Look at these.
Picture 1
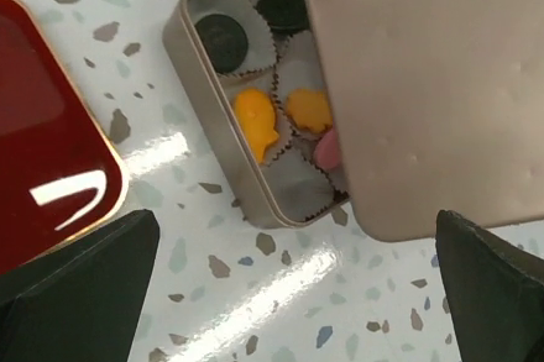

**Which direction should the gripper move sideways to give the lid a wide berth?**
left

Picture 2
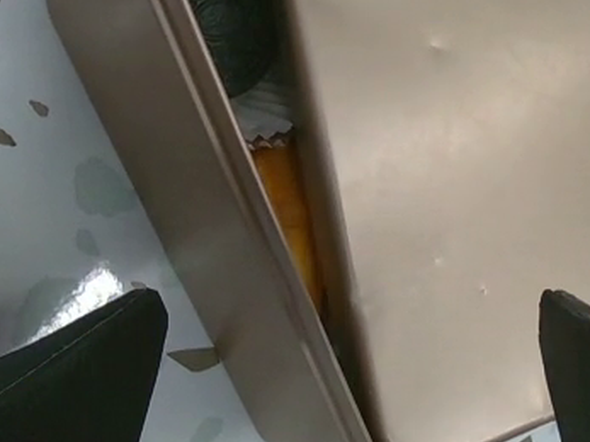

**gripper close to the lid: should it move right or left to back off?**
left

